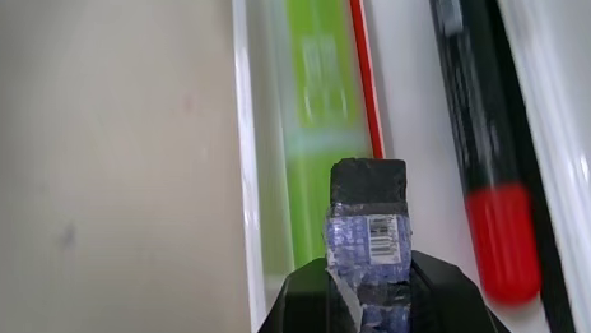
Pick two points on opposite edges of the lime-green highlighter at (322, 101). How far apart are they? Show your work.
Real size: about 2.6 cm
Edge pixels: (282, 105), (362, 99)
Apparent size = sqrt((362 - 282)^2 + (105 - 99)^2) = 80 px
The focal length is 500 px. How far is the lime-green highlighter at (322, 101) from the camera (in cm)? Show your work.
Distance = focal length * real size / apparent size = 500 * 2.6 / 80 = 16.2 cm
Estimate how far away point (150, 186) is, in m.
0.152
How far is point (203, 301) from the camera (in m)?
0.144
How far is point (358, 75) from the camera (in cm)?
16.2
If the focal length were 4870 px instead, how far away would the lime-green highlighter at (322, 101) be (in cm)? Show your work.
Distance = focal length * real size / apparent size = 4870 * 2.6 / 80 = 158.3 cm
